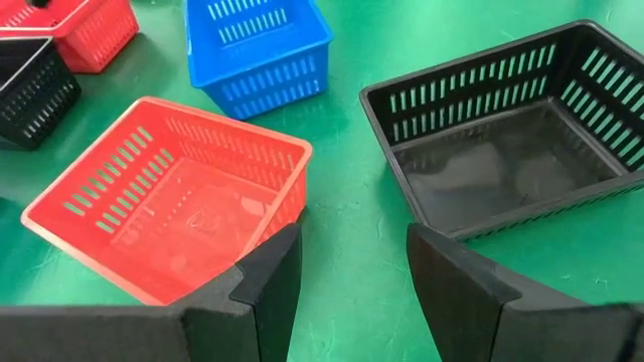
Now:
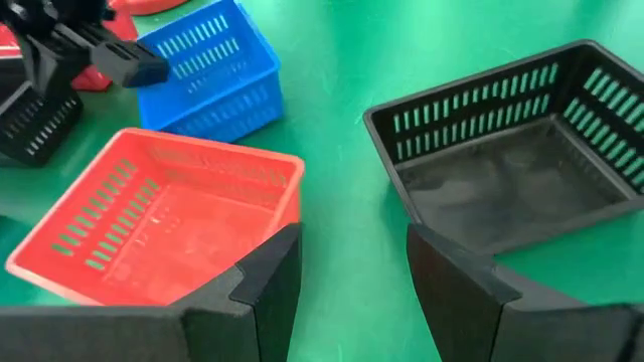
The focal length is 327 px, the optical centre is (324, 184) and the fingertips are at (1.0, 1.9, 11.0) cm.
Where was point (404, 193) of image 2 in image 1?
[402, 179]
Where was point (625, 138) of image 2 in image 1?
[621, 119]
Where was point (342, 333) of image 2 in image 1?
[339, 312]
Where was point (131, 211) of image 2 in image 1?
[143, 179]
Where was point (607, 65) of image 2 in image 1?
[604, 46]
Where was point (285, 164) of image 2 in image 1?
[294, 147]
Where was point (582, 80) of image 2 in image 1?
[579, 62]
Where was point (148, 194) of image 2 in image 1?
[161, 164]
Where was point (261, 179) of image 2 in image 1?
[270, 160]
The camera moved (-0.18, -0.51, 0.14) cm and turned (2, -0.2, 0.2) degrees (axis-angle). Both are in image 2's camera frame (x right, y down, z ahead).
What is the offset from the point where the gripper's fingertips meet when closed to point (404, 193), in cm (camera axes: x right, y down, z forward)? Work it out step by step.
Same point in image 1: (402, 179)
Lens distortion: small
Corrected for the turn = (402, 179) rotated by (-2, 0.2, -0.2) degrees = (403, 190)
Shift in y = 190 - 193 = -3 px, too small to triangulate
Estimated depth: about 17.3 cm
Right of the camera = (x - centre x) * depth / focal length = (404 - 324) * 17.3 / 327 = 4.2 cm
Down from the camera = (y - centre y) * depth / focal length = (193 - 184) * 17.3 / 327 = 0.5 cm
Offset = (right, down, depth) - fingertips = (4.2, 0.5, 17.3) - (1.0, 1.9, 11.0) = (3.2, -1.4, 6.3) cm
Between the fingers? no
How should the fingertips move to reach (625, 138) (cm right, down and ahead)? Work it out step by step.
Same point in image 1: (621, 119)
Lens distortion: small
Corrected for the turn = (621, 119) rotated by (-2, 0.2, -0.2) degrees = (621, 130)
Shift in y = 130 - 138 = -8 px, too small to triangulate
Estimated depth: about 19.6 cm
Right of the camera: about 18.3 cm
Down from the camera: about -2.8 cm
Offset = (right, down, depth) - fingertips = (18.3, -2.8, 19.6) - (1.0, 1.9, 11.0) = (17.3, -4.7, 8.6) cm
Between the fingers? no
